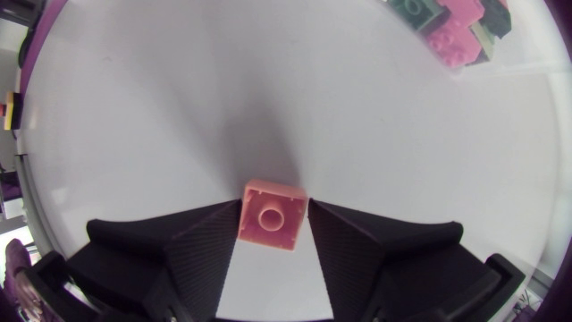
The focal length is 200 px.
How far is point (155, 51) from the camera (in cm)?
12.2
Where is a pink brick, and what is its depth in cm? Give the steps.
Location: (274, 202)
Edge pixels: (242, 209), (302, 220)
Size in pixels = sqrt((302 - 242)^2 + (220 - 209)^2) = 61 px
True size: about 3.6 cm
Distance = focal length * true size / size in pixels = 200 * 3.6 / 61 = 11.8 cm
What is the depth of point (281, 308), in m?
0.124
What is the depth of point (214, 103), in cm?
12.0
